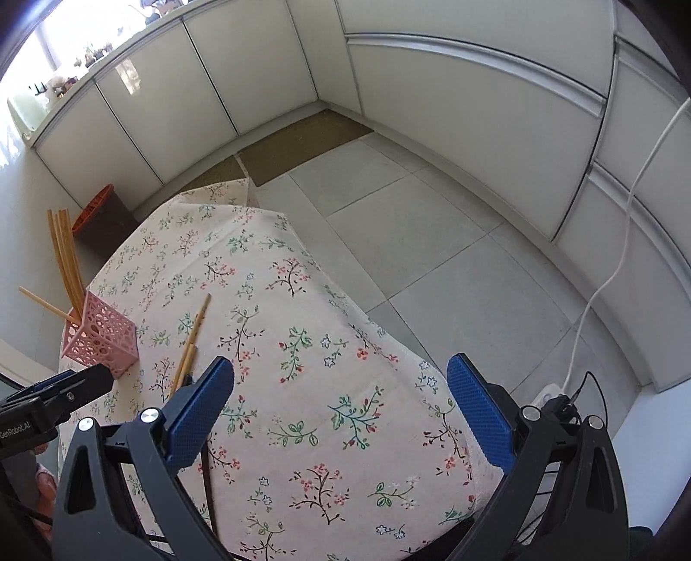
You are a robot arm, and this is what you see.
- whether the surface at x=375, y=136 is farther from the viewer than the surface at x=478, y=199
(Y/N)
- Y
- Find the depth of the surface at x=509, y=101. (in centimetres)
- about 31.1 cm
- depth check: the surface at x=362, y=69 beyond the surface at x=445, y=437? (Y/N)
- Y
